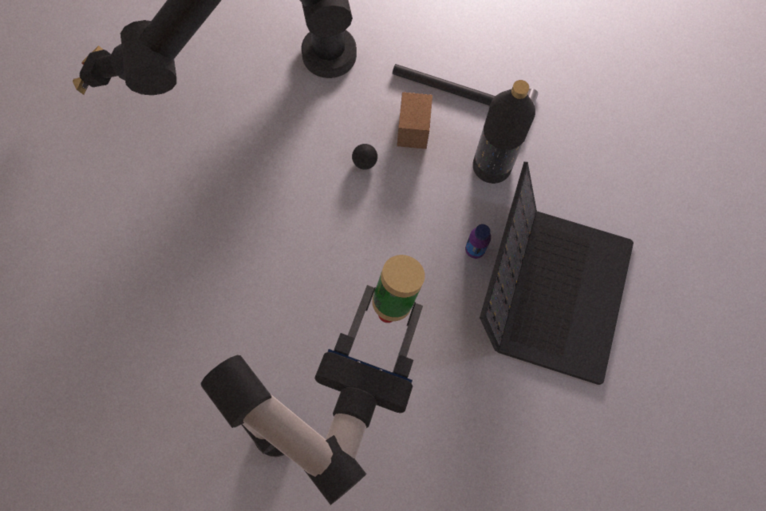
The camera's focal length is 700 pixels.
- hey which is further back, the bottle at pixel <397, 287> or the spot at <406, 128>
- The spot at <406, 128>
- At what distance from the camera does the ball at pixel <365, 156> appear? I need it in m.
- 1.50 m
- please estimate depth for the box at pixel <414, 120>
I need it in m.
- 1.50 m
- Distance of the laptop at pixel <555, 290> from the lens? I need it in m.
- 1.45 m
- Tell me the distance between the camera and the spot at <454, 325>. I need it in m.
- 1.43 m
- How far from the camera would you say the spot at <440, 444> is? I need it in m.
- 1.35 m
- How far does the spot at <586, 214> lie from the point of view of this shot? I need it in m.
- 1.52 m
- What's the straight distance from the bottle at pixel <397, 287> over to the box at pixel <414, 120>? I need it in m.
- 0.59 m
